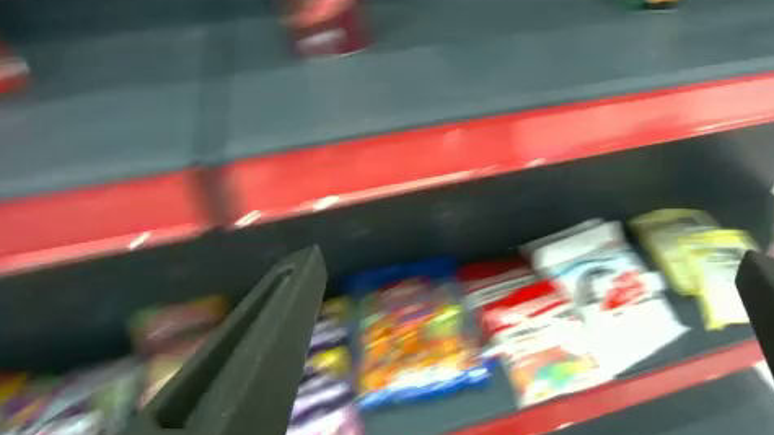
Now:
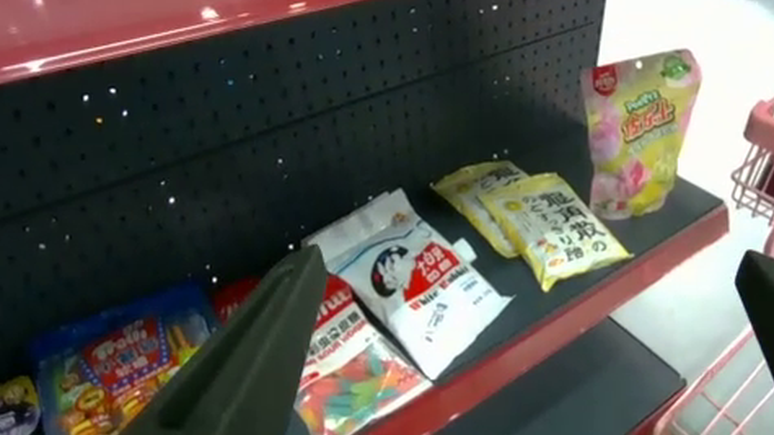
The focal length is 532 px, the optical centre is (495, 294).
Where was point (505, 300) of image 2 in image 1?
[683, 329]
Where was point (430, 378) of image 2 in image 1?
[614, 373]
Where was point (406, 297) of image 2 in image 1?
[602, 308]
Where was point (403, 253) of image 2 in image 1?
[605, 273]
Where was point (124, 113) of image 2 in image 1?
hidden
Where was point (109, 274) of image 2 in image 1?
[402, 242]
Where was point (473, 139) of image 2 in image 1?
[674, 189]
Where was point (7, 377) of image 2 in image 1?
[326, 296]
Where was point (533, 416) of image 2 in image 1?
[664, 430]
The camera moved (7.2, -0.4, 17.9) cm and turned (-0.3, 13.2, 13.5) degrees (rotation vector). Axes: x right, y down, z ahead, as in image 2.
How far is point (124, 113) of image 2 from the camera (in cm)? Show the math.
Same point in image 1: hidden, so can't triangulate
Depth by eye ≈ 46.4 cm
